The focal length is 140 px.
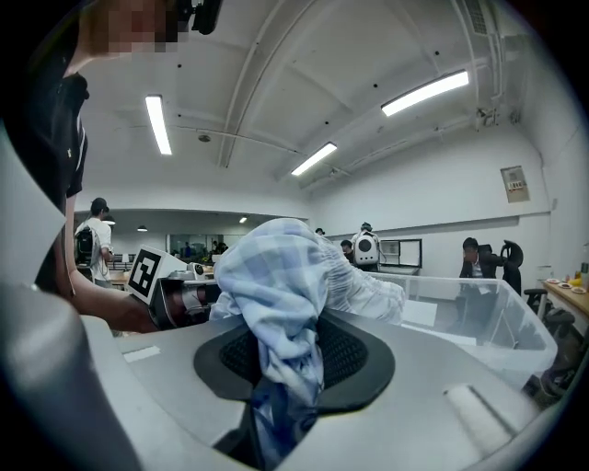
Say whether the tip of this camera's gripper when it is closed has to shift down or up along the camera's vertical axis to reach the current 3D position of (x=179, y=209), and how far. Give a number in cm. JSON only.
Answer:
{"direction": "up", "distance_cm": 73.4}

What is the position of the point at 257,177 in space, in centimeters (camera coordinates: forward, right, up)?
(367.1, -106.6, 174.4)

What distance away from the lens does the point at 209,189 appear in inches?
118.39

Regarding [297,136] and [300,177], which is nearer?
[297,136]

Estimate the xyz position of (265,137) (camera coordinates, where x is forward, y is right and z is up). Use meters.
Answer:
(2.474, -0.608, 2.098)

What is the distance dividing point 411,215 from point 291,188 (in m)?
3.37

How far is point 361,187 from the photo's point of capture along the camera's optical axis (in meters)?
3.15

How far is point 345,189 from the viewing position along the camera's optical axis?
139.79 inches

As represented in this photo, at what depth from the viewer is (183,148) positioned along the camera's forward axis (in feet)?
7.70

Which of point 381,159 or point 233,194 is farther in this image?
point 233,194

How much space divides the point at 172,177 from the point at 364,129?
4.29m

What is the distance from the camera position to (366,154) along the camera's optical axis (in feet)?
8.20

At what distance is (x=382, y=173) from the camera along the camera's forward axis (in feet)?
8.67

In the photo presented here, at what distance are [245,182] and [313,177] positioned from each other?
1.98 meters

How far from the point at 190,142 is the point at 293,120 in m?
2.25

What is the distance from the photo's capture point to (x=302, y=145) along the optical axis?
109.86 inches

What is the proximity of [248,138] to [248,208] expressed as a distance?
1.88 m

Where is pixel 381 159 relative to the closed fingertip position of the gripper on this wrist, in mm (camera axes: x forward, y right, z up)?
(2495, 1973, 1848)

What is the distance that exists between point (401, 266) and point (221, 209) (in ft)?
13.17

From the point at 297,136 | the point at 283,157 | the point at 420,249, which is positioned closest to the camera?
the point at 420,249

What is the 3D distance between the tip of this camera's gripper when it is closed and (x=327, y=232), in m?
4.29

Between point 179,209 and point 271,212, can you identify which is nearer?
point 179,209

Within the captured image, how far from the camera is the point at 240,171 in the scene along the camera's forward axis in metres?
3.41

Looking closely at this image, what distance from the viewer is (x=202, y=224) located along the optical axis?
4599mm

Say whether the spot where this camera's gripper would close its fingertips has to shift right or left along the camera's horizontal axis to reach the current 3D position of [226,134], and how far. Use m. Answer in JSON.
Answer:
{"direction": "left", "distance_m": 1.044}

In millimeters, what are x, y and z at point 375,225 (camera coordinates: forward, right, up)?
(2949, 1858, 294)

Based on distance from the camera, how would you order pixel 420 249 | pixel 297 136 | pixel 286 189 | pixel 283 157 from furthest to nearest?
pixel 286 189 > pixel 283 157 > pixel 297 136 > pixel 420 249
